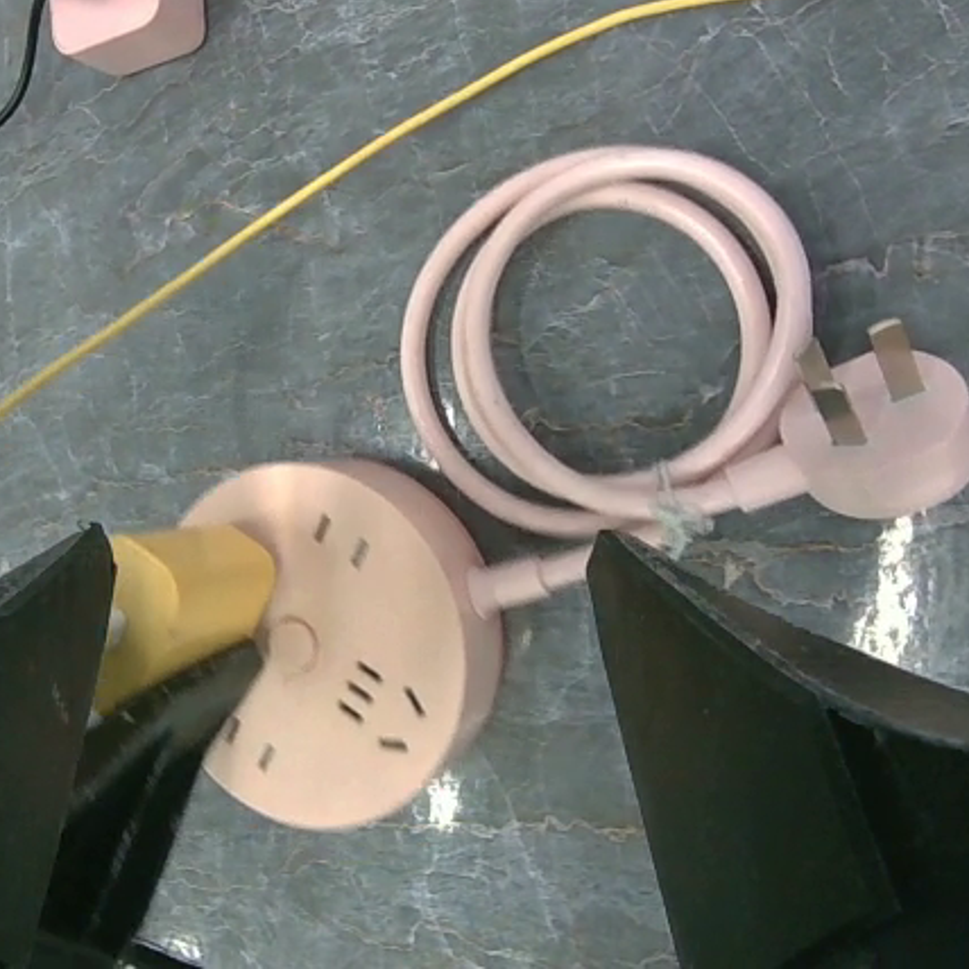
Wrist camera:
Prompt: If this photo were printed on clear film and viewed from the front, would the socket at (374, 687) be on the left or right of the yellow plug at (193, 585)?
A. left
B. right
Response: B

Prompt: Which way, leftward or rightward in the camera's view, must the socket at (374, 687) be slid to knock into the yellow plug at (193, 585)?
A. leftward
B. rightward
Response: A

